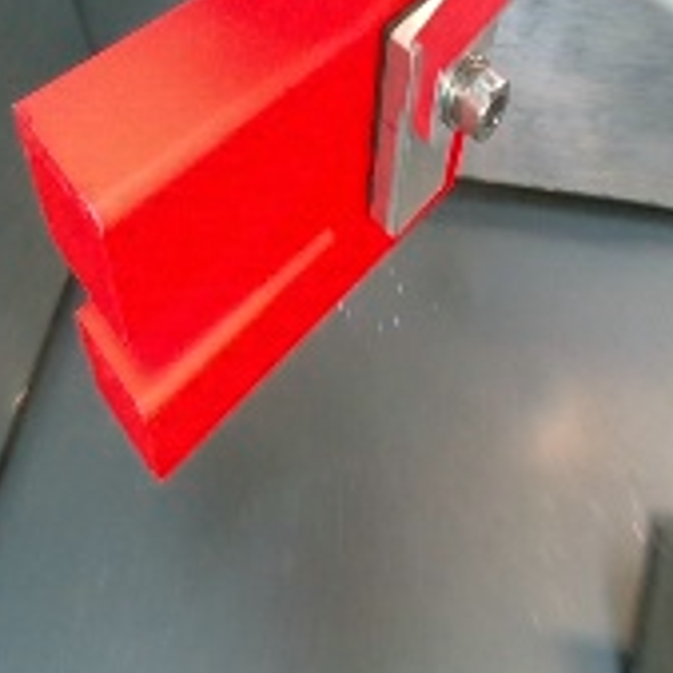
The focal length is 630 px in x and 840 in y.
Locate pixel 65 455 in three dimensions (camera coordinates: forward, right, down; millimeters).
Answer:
(218, -95, 31)

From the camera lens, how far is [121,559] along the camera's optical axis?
0.667 feet

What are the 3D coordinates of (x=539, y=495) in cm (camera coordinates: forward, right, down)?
(21.9, 6.9, 4.0)

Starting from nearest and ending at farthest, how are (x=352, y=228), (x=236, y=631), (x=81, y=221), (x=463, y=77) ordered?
(x=81, y=221), (x=463, y=77), (x=352, y=228), (x=236, y=631)

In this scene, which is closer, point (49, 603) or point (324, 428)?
point (49, 603)

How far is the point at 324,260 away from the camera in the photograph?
0.146 meters

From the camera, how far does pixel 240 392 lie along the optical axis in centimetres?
14.7

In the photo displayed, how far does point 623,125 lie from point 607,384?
0.278ft

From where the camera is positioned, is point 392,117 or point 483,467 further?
point 483,467

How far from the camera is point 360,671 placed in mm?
192

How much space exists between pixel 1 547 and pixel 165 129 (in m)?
0.153

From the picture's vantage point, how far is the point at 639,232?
0.272m

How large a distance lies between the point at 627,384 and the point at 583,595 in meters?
0.067

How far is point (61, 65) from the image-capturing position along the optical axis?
0.837 feet

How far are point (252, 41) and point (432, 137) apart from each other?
0.044 meters

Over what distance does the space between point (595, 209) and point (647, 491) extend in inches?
3.92

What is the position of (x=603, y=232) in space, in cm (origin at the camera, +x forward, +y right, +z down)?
(27.1, 11.5, -3.4)

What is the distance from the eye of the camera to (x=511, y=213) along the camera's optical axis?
27.4cm

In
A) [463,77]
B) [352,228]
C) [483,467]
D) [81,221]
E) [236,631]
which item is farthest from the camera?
[483,467]

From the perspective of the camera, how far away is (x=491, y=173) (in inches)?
10.44

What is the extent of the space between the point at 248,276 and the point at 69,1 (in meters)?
0.196

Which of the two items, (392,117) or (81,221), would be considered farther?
(392,117)

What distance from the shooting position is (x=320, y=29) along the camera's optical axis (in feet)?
0.373
